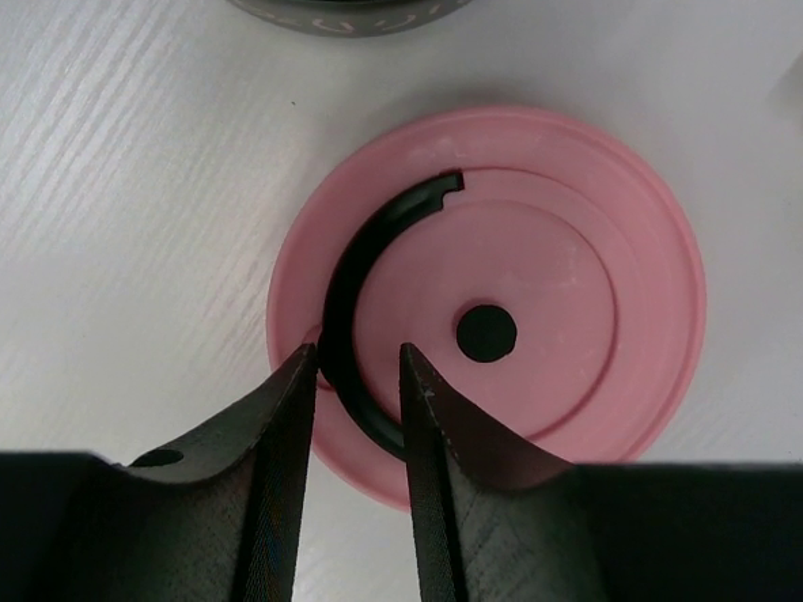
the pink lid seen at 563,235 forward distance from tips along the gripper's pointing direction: 0.9 inches.
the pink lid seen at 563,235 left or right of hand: Right.
